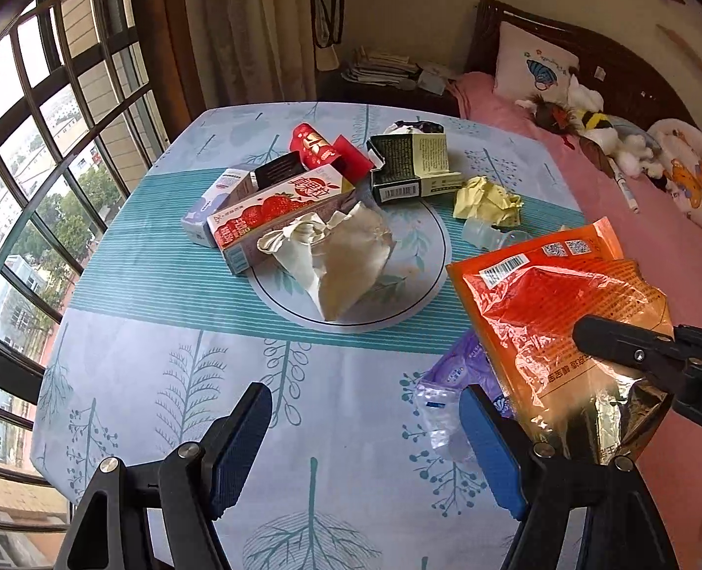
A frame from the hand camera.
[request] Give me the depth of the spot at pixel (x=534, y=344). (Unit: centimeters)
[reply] 13.5
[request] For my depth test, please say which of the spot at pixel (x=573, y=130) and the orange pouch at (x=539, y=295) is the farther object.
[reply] spot at pixel (x=573, y=130)
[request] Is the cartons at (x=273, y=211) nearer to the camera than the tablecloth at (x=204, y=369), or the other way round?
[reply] tablecloth
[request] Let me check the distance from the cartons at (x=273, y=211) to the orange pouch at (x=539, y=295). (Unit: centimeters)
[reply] 22.0
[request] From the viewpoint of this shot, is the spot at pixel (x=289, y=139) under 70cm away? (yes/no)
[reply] Yes.
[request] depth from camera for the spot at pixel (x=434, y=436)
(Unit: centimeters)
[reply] 19.6
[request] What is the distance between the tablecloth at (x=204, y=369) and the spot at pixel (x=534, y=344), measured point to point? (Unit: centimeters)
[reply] 23.6
